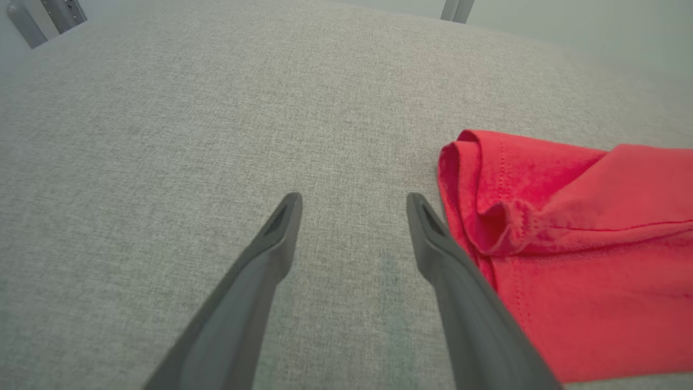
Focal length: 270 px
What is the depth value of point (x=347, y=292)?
12.0 cm
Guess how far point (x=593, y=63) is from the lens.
30.0 cm
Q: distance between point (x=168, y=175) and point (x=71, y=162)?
5.9 cm
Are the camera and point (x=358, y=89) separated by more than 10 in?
no
